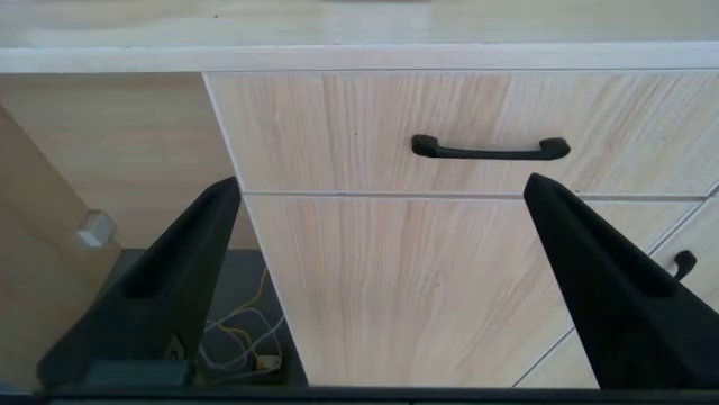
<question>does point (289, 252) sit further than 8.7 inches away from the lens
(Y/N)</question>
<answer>Y</answer>
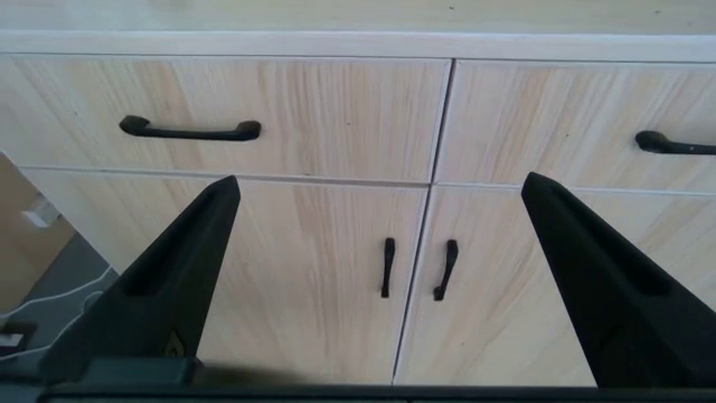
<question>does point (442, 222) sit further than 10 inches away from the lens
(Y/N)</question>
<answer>Y</answer>
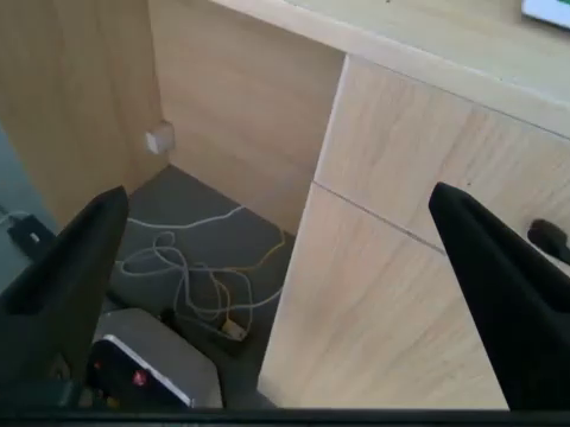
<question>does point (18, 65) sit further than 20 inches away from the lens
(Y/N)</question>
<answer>Y</answer>
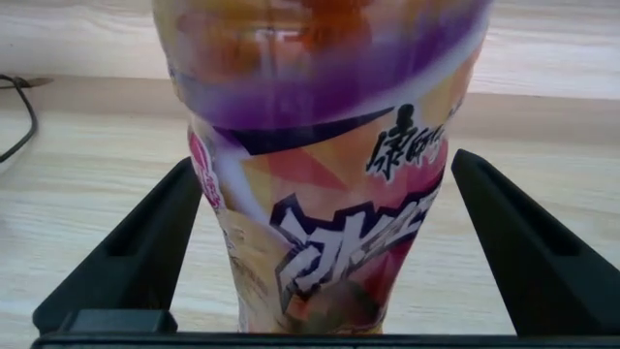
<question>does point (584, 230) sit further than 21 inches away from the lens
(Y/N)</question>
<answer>N</answer>
